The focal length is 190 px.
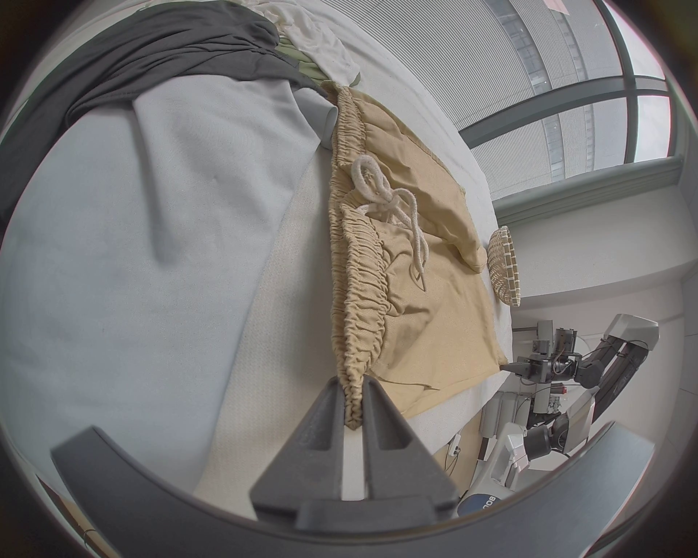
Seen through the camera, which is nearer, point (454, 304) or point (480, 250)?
point (454, 304)

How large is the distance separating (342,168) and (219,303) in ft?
0.432

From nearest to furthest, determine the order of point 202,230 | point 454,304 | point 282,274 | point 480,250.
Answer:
point 202,230 → point 282,274 → point 454,304 → point 480,250

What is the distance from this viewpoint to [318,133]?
0.150 meters

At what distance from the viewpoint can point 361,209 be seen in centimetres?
13.8

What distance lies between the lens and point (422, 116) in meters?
0.404

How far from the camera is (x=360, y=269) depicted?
10.6 centimetres

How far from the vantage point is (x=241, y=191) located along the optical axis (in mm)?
102

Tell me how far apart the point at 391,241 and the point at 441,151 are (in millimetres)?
485

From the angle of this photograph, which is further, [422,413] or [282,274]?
[422,413]

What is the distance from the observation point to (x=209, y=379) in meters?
0.076

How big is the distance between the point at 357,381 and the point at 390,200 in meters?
0.132

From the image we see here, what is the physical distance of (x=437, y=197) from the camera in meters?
0.210

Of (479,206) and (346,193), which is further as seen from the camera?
(479,206)

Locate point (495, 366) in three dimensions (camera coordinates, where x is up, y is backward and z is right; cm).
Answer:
(-19.5, -33.0, 32.8)

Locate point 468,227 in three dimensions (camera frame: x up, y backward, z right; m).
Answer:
(0.080, -0.256, 0.185)

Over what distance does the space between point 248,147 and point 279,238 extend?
0.223 ft

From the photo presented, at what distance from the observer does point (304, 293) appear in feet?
0.441

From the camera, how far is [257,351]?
0.349ft

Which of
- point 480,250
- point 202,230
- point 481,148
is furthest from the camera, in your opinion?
point 481,148

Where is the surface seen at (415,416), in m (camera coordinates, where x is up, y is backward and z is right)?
(-0.166, -0.189, 0.081)

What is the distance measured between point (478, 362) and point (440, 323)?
0.171m

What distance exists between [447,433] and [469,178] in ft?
2.691
